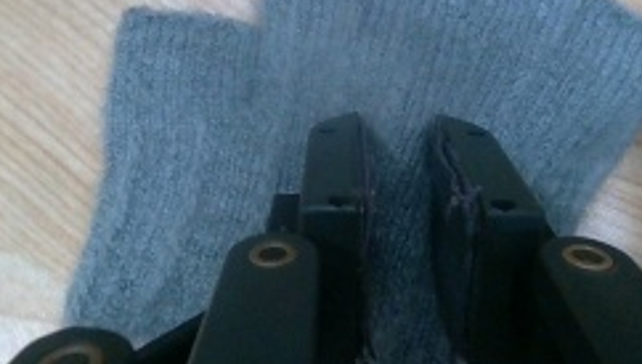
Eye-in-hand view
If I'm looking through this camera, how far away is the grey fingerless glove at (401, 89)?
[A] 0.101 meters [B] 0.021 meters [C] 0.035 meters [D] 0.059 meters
[A] 0.101 meters
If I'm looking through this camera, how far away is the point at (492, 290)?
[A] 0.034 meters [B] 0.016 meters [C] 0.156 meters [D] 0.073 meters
[D] 0.073 meters
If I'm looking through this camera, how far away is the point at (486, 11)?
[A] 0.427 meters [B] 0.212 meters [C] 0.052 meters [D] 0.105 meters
[D] 0.105 meters
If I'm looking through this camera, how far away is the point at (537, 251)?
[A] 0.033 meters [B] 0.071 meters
[B] 0.071 meters
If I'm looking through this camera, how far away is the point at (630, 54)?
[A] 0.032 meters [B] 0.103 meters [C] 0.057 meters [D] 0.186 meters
[B] 0.103 meters
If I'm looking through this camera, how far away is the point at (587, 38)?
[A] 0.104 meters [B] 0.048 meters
[A] 0.104 meters
